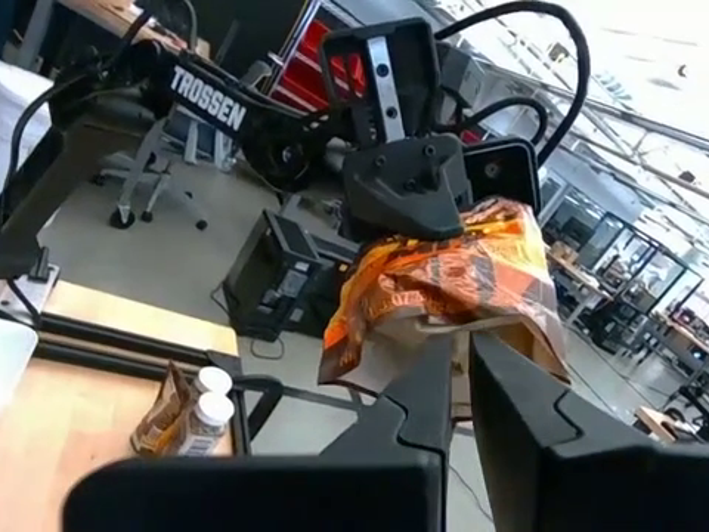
true distance the point at 658,198 to the point at 680,118 ... 0.8m
measured depth of the point at 658,198 ... 4.6m
distance between the point at 316,392 and the point at 485,438 ... 2.4m
depth reading for the point at 628,288 ... 4.9m
